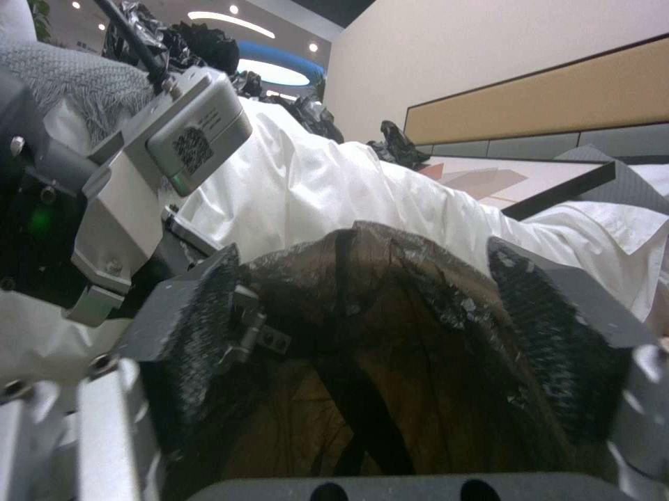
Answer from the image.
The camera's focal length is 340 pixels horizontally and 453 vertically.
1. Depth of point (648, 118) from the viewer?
The camera is 104.5 cm from point (648, 118).
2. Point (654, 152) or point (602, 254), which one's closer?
Point (602, 254) is closest.
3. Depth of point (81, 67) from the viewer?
Roughly 44.6 cm.
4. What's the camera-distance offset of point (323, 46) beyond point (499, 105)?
My estimate is 199.4 cm.
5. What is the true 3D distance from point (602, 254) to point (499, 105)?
roughly 103.9 cm
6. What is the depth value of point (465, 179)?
Maybe 101.2 cm.
